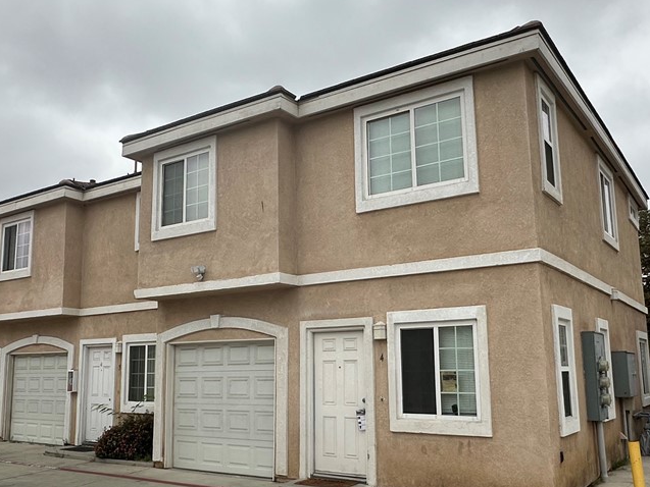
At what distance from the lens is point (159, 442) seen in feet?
36.6

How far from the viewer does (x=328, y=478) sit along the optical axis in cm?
926

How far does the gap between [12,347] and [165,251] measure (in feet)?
24.5

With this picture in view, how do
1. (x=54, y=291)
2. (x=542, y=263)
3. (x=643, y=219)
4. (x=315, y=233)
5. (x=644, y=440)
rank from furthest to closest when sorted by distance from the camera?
(x=643, y=219) → (x=54, y=291) → (x=644, y=440) → (x=315, y=233) → (x=542, y=263)

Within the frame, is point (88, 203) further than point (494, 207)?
Yes

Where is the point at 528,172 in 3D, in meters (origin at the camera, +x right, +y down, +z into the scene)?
(2.65, -0.92, 8.23)

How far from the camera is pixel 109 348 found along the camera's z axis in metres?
14.0

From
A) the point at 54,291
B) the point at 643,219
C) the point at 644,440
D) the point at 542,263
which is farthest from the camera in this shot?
the point at 643,219

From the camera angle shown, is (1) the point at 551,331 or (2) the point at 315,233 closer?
(1) the point at 551,331

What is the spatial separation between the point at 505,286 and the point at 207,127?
18.7 feet

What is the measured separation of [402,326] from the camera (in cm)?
886

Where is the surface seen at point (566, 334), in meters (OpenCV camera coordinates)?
(3.47, 1.32, 8.98)

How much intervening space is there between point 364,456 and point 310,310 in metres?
2.36

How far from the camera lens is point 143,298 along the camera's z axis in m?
11.2

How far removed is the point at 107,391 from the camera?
13.8 metres

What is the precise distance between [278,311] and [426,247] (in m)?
2.77

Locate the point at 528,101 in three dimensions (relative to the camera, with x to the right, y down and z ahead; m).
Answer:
(2.72, -1.90, 8.48)

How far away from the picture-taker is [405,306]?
29.1 ft

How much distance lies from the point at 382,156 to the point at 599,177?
16.8 ft

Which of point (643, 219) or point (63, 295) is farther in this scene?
point (643, 219)

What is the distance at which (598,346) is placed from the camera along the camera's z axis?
381 inches

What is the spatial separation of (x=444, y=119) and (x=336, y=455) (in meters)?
5.24

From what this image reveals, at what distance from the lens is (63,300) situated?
46.9 feet
